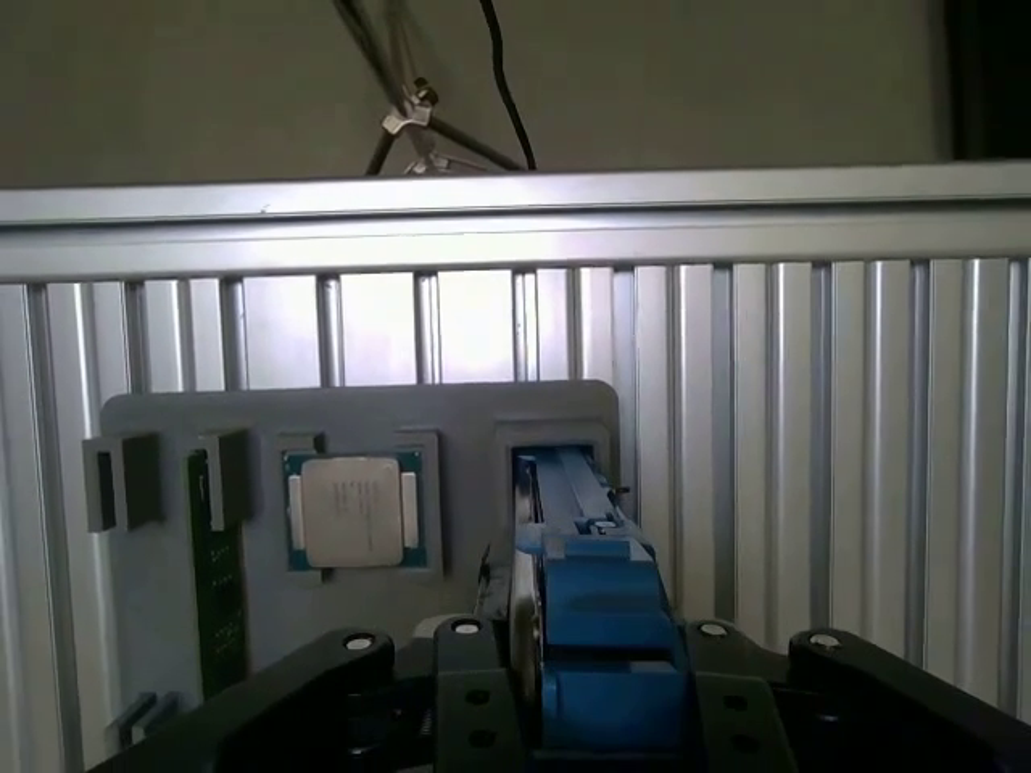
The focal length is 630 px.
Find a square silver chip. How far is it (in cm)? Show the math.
Position in the image: (351, 524)
Opposite edges: (352, 458), (352, 566)
Apparent size = 566 - 458 = 108 px
Physical size ≈ 4.2 cm
Depth = focal length × physical size / apparent size = 630 × 4.2 / 108 = 24.5 cm
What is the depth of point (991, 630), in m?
0.262
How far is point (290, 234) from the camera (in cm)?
25.4
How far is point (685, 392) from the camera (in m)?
0.257
